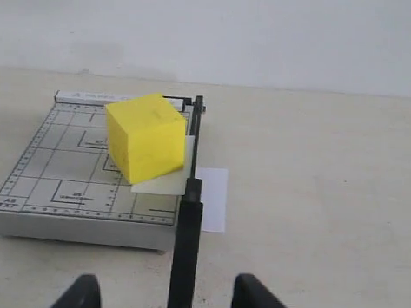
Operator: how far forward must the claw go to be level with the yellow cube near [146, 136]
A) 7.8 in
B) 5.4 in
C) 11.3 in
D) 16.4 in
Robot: C
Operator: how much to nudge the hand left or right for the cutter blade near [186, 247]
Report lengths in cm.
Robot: 1.5 cm to the right
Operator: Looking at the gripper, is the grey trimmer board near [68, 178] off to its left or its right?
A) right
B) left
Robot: B
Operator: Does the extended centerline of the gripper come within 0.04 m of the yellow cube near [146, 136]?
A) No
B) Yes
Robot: B
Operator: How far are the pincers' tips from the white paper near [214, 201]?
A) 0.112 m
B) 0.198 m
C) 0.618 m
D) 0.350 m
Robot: D
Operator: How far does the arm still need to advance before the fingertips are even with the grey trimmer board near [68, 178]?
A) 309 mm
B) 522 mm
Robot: A
